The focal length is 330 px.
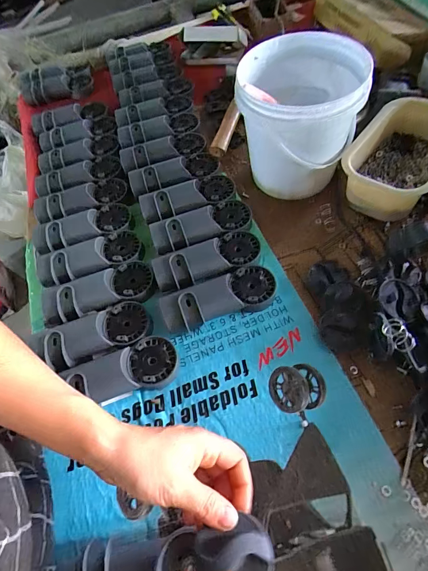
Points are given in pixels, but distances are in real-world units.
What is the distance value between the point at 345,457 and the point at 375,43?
2.556ft

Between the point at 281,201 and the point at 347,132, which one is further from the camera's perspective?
the point at 281,201

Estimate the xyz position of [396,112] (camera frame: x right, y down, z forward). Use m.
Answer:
(0.293, -0.278, 0.531)

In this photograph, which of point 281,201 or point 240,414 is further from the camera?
point 281,201

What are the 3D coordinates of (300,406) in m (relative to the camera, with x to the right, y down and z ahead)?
(0.104, 0.147, 0.401)

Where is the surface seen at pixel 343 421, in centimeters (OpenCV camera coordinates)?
(15.1, 15.9, 38.7)

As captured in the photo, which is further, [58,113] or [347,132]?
[58,113]

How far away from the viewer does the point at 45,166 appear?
655 millimetres

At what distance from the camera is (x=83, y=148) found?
0.67m

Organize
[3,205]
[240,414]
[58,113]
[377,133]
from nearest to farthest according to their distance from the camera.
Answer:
[240,414]
[377,133]
[58,113]
[3,205]

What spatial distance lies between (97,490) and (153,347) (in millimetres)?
173

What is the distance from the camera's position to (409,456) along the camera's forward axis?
0.36 metres

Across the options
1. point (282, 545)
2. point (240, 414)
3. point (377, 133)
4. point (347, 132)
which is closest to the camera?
point (282, 545)

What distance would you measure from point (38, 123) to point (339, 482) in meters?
0.84

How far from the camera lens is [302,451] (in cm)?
37.4

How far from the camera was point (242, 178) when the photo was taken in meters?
0.61

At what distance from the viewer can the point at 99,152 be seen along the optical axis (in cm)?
66.6

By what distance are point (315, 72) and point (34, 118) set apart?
0.58m

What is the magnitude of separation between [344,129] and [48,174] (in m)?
0.52

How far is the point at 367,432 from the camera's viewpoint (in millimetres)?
380

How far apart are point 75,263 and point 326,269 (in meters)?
0.38

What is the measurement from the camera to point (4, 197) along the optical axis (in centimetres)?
106.7

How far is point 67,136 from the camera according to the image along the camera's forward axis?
69.3cm
